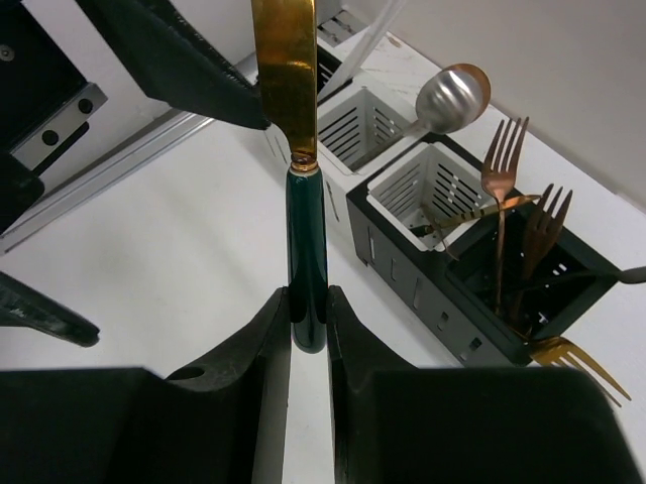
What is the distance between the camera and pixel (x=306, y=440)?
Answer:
38.0 cm
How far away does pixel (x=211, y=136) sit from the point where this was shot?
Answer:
57.0 cm
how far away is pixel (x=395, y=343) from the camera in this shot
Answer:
40.7 cm
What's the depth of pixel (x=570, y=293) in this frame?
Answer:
30.1 cm
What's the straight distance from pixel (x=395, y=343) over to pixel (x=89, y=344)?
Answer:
33.6 cm
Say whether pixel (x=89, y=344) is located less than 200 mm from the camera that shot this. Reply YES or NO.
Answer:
YES
